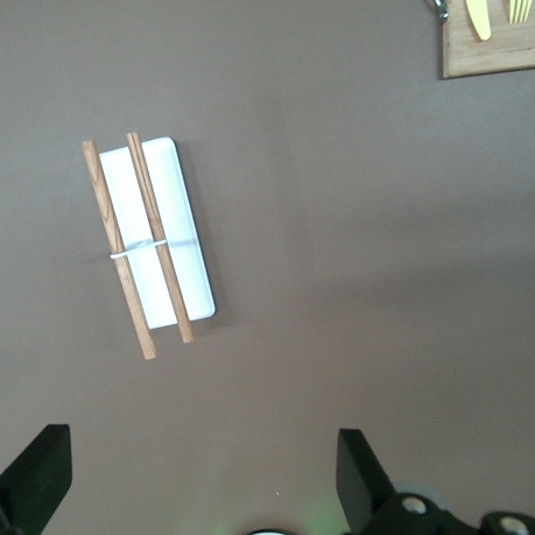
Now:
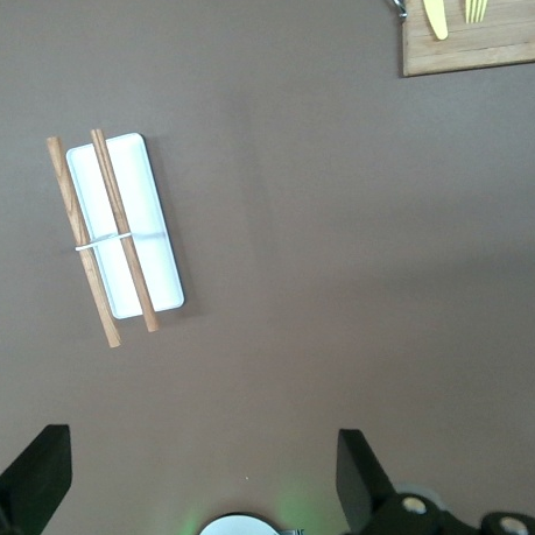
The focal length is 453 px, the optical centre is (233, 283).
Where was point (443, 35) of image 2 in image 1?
[486, 36]
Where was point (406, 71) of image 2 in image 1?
[446, 73]
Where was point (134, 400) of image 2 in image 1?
[162, 413]
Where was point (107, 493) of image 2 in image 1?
[132, 510]
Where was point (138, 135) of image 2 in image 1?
[169, 139]
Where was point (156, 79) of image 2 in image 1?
[189, 83]
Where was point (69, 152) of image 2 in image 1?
[100, 156]
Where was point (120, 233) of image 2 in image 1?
[155, 240]
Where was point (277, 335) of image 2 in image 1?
[311, 344]
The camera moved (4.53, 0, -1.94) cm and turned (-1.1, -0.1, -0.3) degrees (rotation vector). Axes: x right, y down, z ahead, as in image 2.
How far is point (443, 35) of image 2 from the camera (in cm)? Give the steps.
In image 1: (486, 36)
Lens distortion: small
Corrected for the turn = (486, 36) rotated by (1.1, 0.1, 0.3) degrees = (491, 26)
Parallax in x = 491 - 443 = 48 px
Pixels from centre = 491 - 233 = 258 px
Depth = (focal length * move right - pixels from centre * move ahead) / parallax = (453 * 4.53 - 258 * (-1.94)) / 48 = (2052.09 - (-500.52)) / 48 = 2552.61 / 48 = 53.2 cm
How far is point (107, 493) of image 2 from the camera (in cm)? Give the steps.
In image 1: (132, 510)
Lens distortion: small
Corrected for the turn = (132, 510) rotated by (1.1, 0.1, 0.3) degrees = (133, 499)
Parallax in x = 133 - 107 = 26 px
Pixels from centre = 133 - 233 = -100 px
Depth = (focal length * move right - pixels from centre * move ahead) / parallax = (453 * 4.53 - (-100) * (-1.94)) / 26 = (2052.09 - 194) / 26 = 1858.09 / 26 = 71.5 cm
